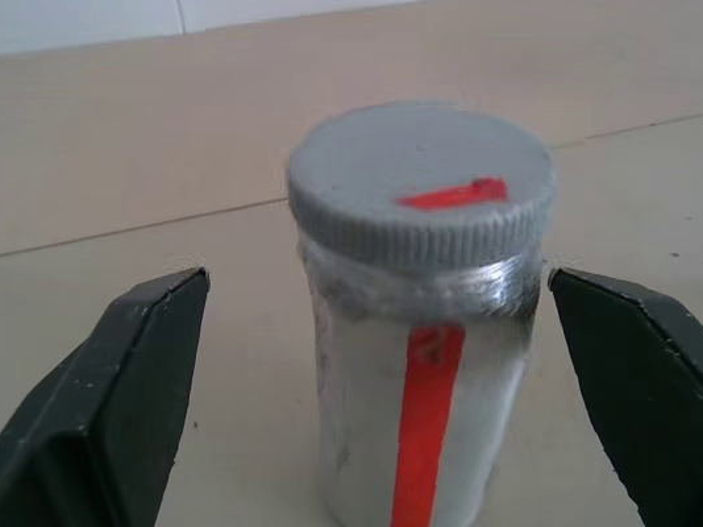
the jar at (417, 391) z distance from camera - 9.9 cm
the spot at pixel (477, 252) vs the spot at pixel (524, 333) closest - the spot at pixel (477, 252)
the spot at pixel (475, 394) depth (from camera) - 10.3 cm
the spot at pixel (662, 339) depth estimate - 7.1 cm
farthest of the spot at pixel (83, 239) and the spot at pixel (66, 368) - the spot at pixel (83, 239)
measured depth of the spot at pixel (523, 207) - 8.1 cm
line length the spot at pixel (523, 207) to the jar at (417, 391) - 4.1 cm
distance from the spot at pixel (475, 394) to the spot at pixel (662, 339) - 4.0 cm
